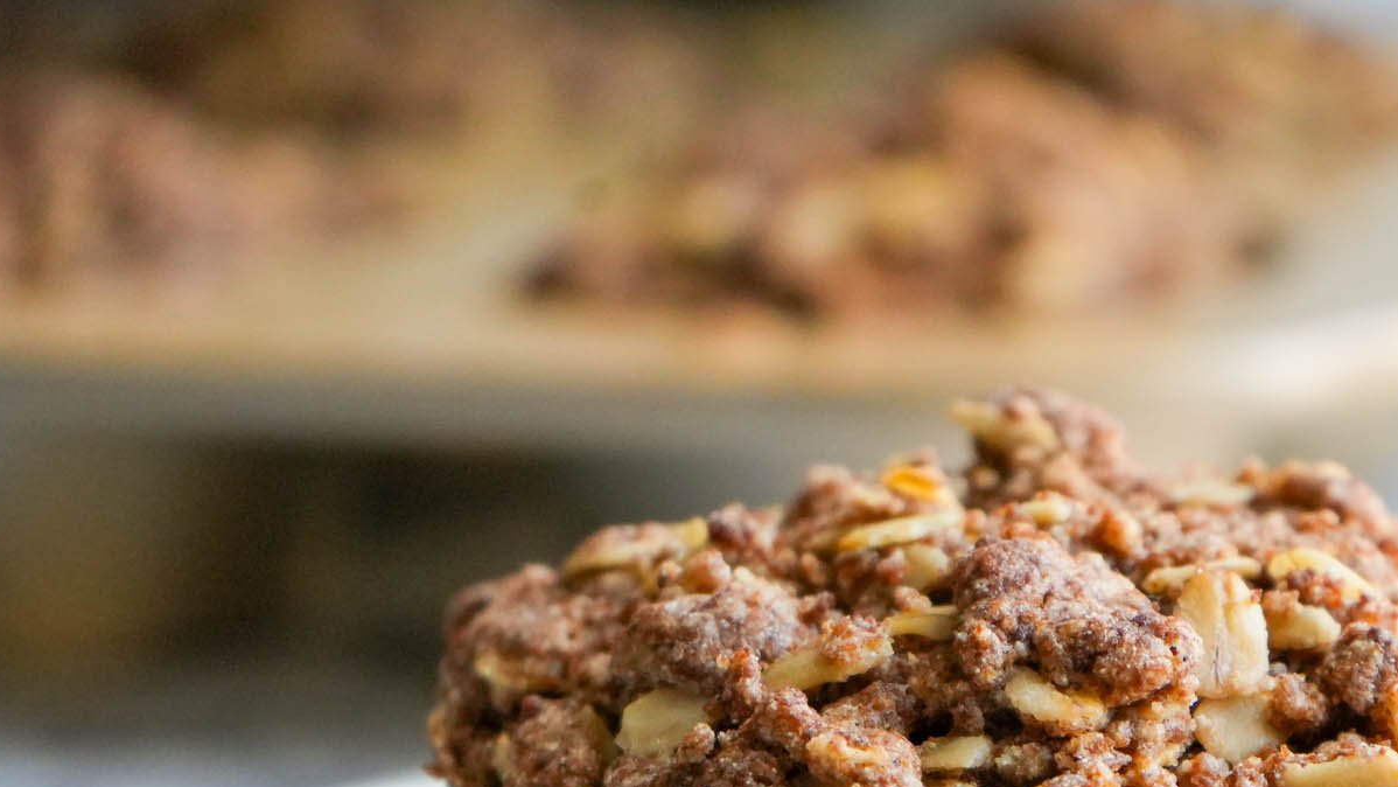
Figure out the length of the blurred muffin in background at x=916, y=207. 8 centimetres.
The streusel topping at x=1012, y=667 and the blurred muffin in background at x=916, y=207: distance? 23 centimetres.
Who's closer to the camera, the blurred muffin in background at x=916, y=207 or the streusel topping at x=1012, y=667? The streusel topping.
